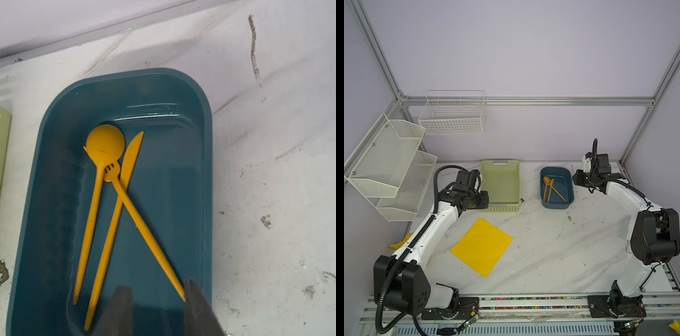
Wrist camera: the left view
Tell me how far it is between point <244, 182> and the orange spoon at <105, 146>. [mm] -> around 140 mm
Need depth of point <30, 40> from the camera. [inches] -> around 14.6 in
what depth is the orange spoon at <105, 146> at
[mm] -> around 262 mm
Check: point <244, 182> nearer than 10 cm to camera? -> no
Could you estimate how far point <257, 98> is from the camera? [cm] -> around 24.4 cm
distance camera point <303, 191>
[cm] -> around 22.0 cm
